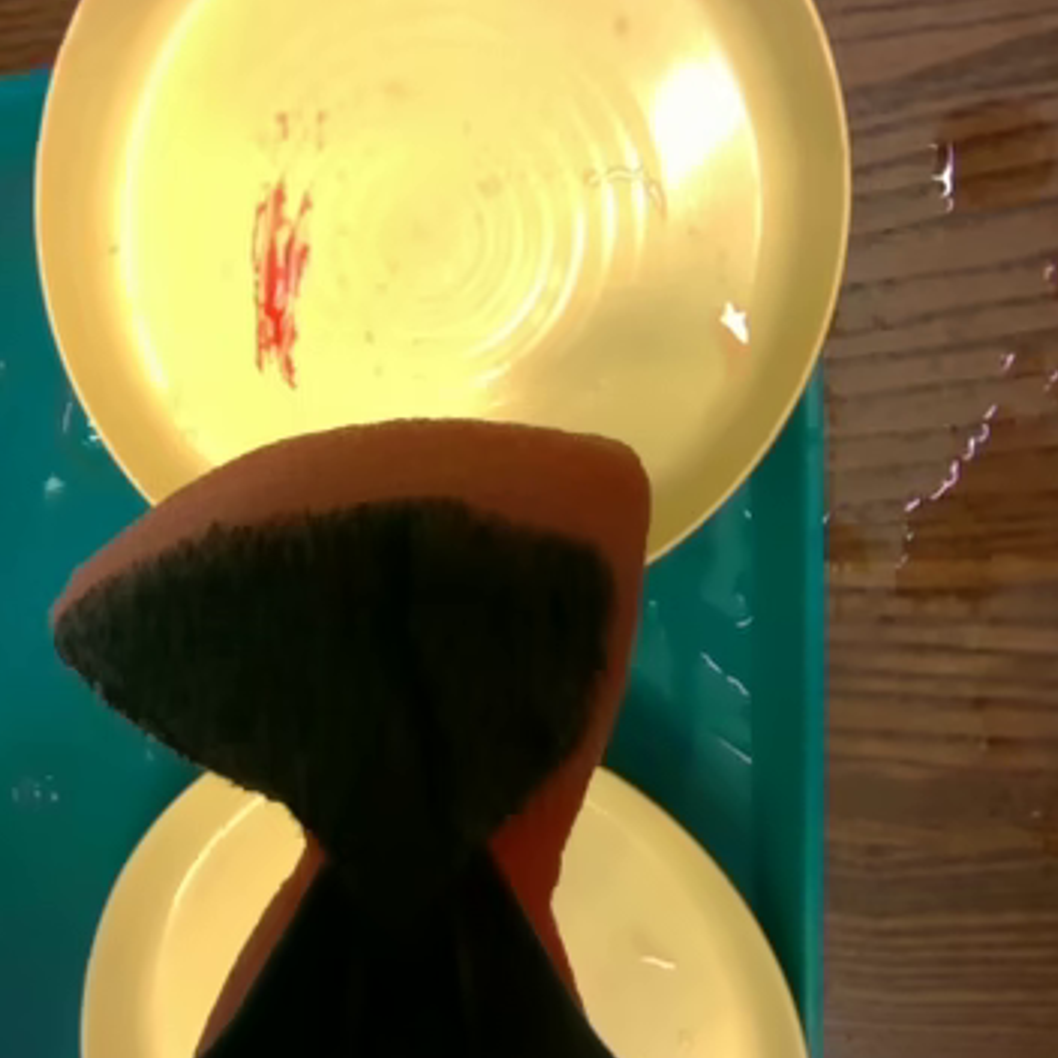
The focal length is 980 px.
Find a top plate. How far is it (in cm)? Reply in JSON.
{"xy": [410, 205], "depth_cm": 23.8}
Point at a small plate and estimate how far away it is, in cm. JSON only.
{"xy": [677, 975], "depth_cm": 24.5}
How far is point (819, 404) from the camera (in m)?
0.222
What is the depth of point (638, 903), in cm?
24.6
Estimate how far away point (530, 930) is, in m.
0.073
